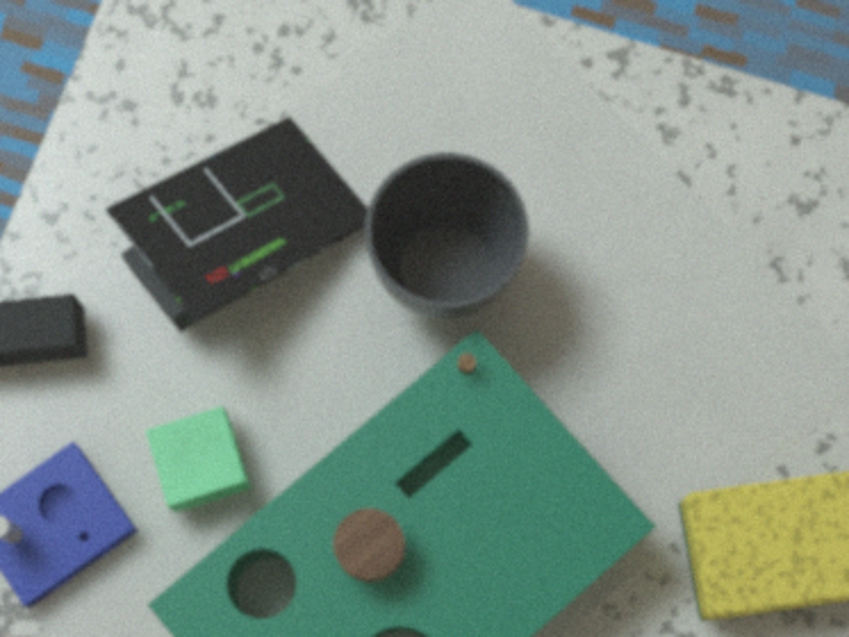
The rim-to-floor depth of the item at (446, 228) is 6 cm.
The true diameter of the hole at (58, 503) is 2 cm.
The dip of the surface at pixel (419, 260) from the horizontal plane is 0 degrees.
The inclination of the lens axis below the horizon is 73 degrees.
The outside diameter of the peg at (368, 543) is 3 cm.
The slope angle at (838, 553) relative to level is 0 degrees.
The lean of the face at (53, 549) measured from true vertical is 90 degrees.
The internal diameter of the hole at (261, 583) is 3 cm.
